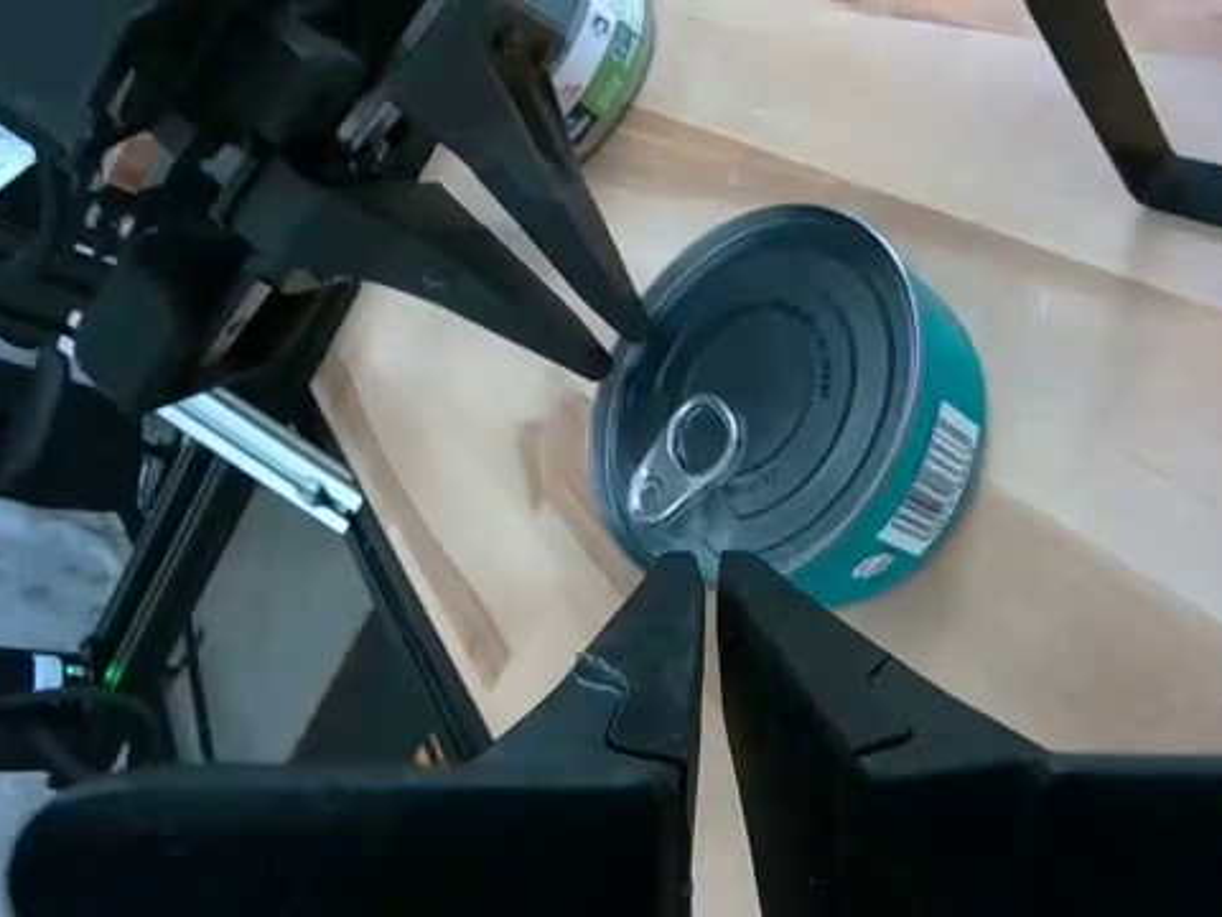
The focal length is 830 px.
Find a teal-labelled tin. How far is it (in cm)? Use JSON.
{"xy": [808, 340], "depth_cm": 16.6}
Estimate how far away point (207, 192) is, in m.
0.19
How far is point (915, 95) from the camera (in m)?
0.21
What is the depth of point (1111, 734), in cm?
13.8
